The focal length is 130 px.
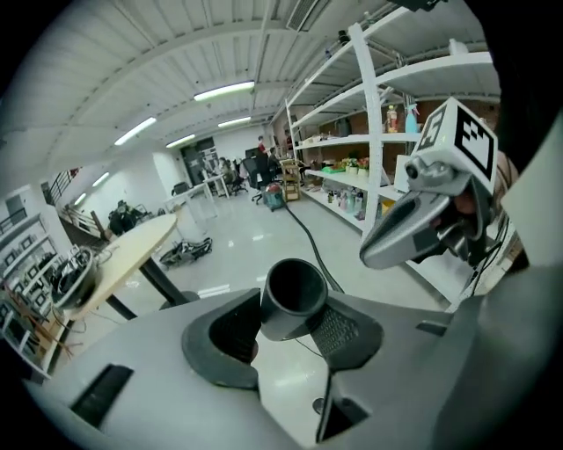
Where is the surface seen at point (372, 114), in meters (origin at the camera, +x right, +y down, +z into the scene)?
(0.679, -0.834, 0.713)

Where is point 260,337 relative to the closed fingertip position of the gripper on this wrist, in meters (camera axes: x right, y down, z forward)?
(-0.152, 0.693, 0.609)

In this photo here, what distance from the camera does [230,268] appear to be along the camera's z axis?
1.342 meters

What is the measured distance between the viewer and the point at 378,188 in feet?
3.134

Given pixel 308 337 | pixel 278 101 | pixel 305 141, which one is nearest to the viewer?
pixel 308 337

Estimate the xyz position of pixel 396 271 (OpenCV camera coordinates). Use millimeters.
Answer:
(998, 408, 920)

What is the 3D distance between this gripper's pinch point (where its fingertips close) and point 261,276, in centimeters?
118.3

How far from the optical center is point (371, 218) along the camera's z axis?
1.127 metres

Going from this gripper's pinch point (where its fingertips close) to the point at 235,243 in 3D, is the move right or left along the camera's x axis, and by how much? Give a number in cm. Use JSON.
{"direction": "left", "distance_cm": 65.6}

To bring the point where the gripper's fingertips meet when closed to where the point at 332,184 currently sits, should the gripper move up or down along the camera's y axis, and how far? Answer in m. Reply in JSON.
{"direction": "up", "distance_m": 0.775}

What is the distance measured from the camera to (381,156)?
2.733 ft

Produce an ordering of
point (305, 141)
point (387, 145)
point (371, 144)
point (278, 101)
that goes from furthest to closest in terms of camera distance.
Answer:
point (278, 101)
point (305, 141)
point (387, 145)
point (371, 144)

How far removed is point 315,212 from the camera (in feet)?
6.991

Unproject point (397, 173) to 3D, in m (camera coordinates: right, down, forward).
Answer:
(0.838, -0.376, 0.758)

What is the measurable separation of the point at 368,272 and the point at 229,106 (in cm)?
550.0

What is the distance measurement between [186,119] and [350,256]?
5.587 meters

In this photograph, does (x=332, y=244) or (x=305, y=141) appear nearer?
(x=332, y=244)

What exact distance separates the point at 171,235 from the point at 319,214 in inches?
117.97

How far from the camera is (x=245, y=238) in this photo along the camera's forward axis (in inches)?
71.05

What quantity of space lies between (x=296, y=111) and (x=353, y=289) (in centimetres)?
432.3

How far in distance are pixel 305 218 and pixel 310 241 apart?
1.957 feet

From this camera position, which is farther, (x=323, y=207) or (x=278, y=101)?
(x=278, y=101)

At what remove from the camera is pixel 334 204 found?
181.0 cm

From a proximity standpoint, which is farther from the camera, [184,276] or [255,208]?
[255,208]

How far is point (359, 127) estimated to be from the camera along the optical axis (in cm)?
150.6

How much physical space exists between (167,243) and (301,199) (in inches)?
112.89

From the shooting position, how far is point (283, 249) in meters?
1.482
